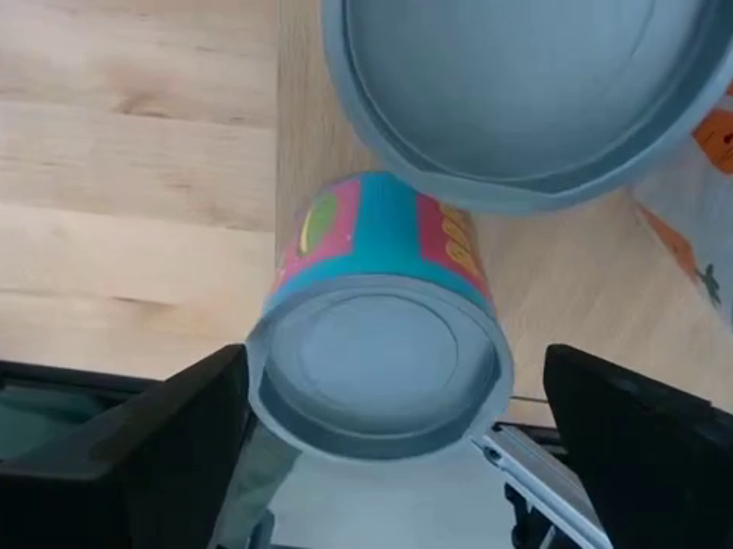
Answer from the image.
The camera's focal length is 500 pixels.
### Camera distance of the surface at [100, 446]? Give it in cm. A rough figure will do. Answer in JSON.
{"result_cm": 6}

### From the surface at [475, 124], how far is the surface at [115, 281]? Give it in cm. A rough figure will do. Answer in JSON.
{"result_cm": 21}

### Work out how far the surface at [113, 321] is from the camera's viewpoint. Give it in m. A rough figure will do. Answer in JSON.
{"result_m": 0.25}

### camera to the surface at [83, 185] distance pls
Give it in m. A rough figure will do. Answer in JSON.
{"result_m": 0.21}

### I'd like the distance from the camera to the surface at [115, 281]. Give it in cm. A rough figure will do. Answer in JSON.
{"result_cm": 24}

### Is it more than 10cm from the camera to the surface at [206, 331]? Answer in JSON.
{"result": true}

